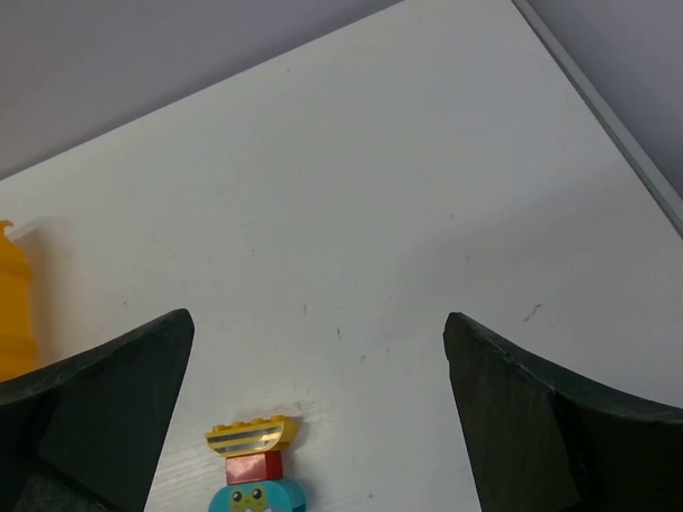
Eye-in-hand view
Compared with the fingertips, the yellow lego @ (257, 436) sits off to the side by 0.049 metres to the left.
The gripper's remaining advance to be level with the yellow lego @ (257, 436) is 0.029 metres.
